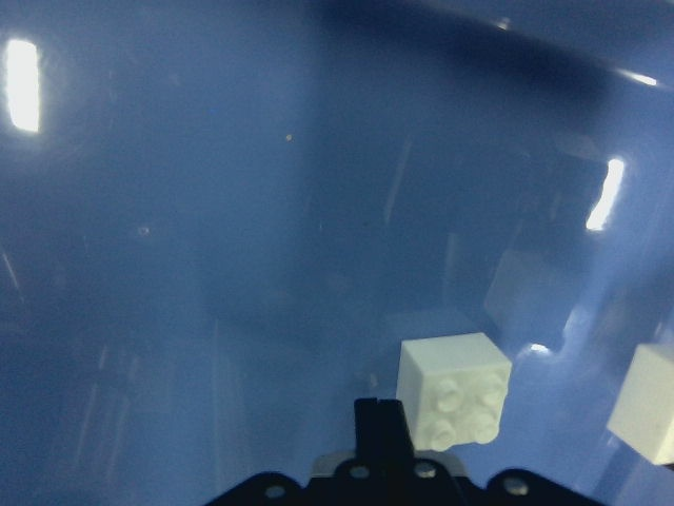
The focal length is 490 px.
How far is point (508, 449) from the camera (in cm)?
21.1
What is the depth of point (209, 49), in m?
0.121
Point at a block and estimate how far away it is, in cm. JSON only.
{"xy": [453, 376], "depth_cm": 15.8}
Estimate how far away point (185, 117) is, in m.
0.126
